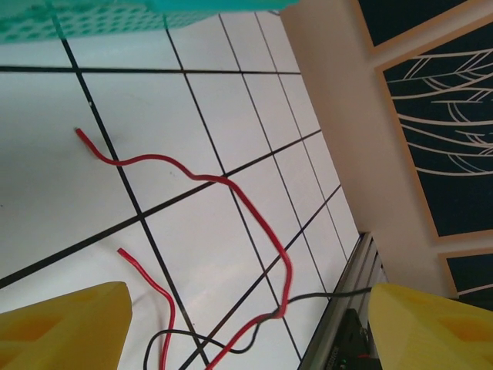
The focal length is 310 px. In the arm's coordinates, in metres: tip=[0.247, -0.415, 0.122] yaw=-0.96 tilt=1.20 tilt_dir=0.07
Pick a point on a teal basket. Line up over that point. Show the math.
Teal basket: pixel (26, 19)
Going straight down, the gripper lands at: (75, 312)
Gap right in the picture ≈ -0.070 m
Gap up in the picture ≈ 0.110 m
Picture right, in the arm's axes = (cos(yaw), sin(yaw)) = (cos(-0.96), sin(-0.96)) = (0.574, -0.819)
Picture up, in the arm's axes = (-sin(yaw), cos(yaw)) = (0.819, 0.574)
Move = gap right · picture right + gap up · picture up = -0.070 · (0.574, -0.819) + 0.110 · (0.819, 0.574) = (0.050, 0.120) m
Target = tip + move = (0.247, -0.415) + (0.050, 0.120) = (0.297, -0.295) m
Distance to move = √(0.050² + 0.120²) = 0.130 m
Lined up to begin with (within 0.02 m)? 0.130 ≥ 0.02, so no
